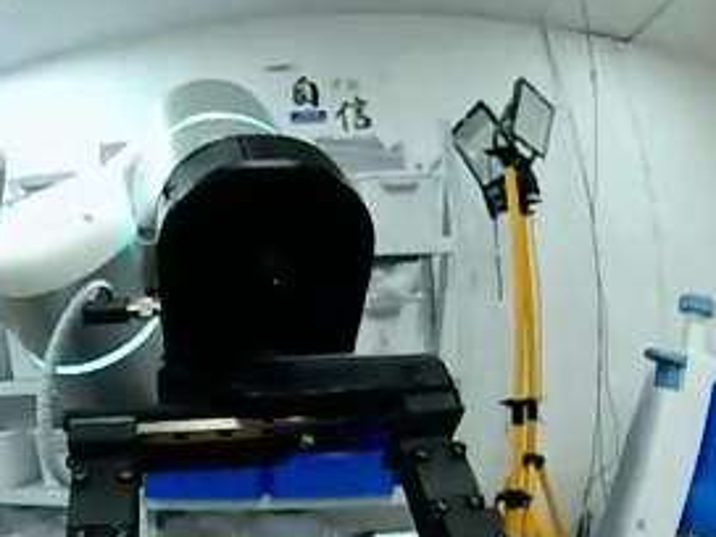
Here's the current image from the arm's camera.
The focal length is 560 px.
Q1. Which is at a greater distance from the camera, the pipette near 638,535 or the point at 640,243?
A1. the point at 640,243

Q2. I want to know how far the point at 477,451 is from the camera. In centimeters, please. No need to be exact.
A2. 229 cm

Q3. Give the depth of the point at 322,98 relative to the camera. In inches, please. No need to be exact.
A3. 98 in

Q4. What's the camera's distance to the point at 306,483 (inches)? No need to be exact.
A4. 66 in

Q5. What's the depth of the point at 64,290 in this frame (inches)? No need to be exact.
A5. 11 in

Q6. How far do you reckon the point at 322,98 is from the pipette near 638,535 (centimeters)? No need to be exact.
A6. 247 cm

